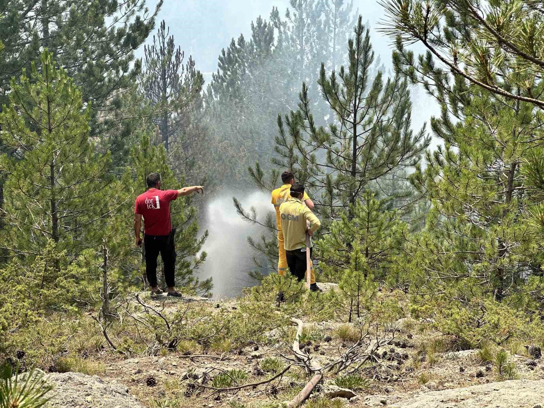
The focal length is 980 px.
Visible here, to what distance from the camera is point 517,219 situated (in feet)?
44.7

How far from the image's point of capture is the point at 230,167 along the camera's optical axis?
237 feet

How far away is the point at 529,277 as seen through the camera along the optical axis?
522 inches

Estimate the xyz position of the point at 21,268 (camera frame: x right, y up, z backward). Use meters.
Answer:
(-2.74, -0.70, -10.72)

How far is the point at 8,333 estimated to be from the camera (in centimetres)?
687

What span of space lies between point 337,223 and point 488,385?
13.4 metres

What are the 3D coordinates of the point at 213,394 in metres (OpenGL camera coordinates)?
(-0.38, -1.23, -6.32)

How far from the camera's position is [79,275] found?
10.1m

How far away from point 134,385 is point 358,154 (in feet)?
57.9

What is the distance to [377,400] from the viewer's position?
245 inches

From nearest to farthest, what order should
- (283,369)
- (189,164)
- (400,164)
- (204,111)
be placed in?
1. (283,369)
2. (400,164)
3. (189,164)
4. (204,111)

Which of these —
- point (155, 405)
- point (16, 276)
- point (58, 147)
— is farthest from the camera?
point (58, 147)

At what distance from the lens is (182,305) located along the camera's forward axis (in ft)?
38.0

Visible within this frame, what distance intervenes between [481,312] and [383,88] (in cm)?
1622

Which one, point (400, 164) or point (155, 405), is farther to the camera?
point (400, 164)

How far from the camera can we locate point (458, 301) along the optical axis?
33.1ft

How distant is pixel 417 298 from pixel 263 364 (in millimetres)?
4589

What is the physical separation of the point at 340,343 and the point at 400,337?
2.31ft

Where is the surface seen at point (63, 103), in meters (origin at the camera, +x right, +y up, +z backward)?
(-3.52, 1.69, -16.53)

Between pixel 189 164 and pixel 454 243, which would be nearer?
pixel 454 243

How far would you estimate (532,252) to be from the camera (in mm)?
12234

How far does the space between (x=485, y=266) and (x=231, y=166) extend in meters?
59.6

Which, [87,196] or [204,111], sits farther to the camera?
[204,111]
